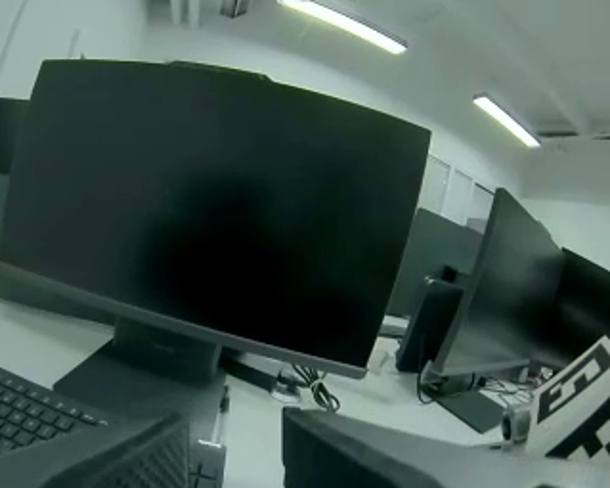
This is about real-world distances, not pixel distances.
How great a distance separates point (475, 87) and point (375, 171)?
4.478m

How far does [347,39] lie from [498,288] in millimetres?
3385

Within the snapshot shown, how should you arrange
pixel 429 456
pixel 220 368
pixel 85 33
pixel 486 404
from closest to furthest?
pixel 429 456 → pixel 220 368 → pixel 486 404 → pixel 85 33

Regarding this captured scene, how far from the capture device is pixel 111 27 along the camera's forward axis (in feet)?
4.957

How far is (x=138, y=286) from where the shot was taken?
0.995 feet

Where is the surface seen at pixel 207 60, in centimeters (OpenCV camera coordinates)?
(-86.5, -184.0, 251.2)

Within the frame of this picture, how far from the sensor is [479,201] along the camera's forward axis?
13.240 ft

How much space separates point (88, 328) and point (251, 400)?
32.9cm

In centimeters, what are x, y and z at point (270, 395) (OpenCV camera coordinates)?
(-4.9, 25.1, 44.0)

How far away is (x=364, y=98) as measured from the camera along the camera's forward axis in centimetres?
312.8

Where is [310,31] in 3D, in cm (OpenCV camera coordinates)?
(16.1, -226.7, 281.7)

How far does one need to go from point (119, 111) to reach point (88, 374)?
354mm

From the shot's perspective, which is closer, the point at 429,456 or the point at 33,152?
the point at 429,456

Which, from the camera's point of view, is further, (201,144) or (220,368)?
(220,368)

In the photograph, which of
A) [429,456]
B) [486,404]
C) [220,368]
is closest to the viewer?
[429,456]

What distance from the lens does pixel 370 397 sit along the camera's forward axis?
1.767 feet

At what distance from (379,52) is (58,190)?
3726mm

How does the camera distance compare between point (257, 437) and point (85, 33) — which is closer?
point (257, 437)

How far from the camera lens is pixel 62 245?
0.940 ft

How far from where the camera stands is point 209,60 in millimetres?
2519

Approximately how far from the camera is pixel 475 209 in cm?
402.4

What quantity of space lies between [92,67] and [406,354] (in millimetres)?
834

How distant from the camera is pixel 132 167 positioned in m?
0.301
